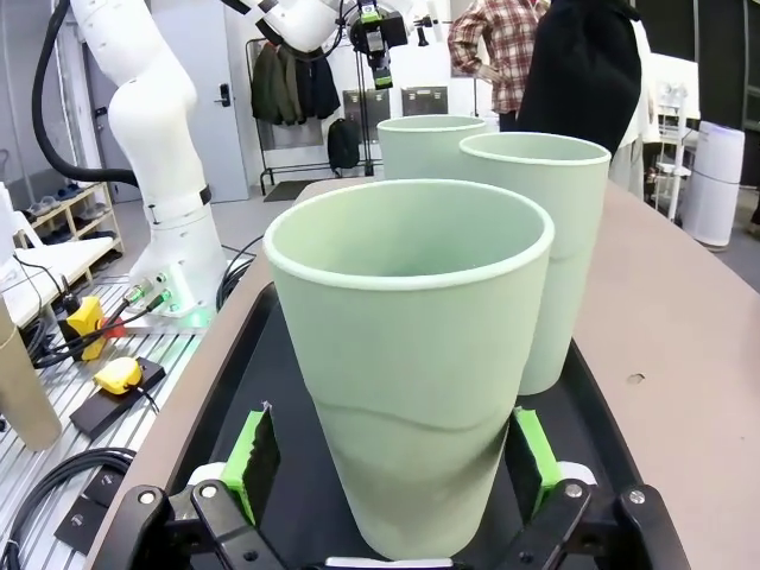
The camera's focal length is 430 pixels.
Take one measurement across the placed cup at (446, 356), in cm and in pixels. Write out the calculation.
True size ≈ 6.9 cm
Edge pixels: (312, 397), (533, 331)
Size in pixels = sqrt((533 - 312)^2 + (397 - 331)^2) = 231 px
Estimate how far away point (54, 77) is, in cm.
229.6
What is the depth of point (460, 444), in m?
0.126
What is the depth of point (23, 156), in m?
2.151
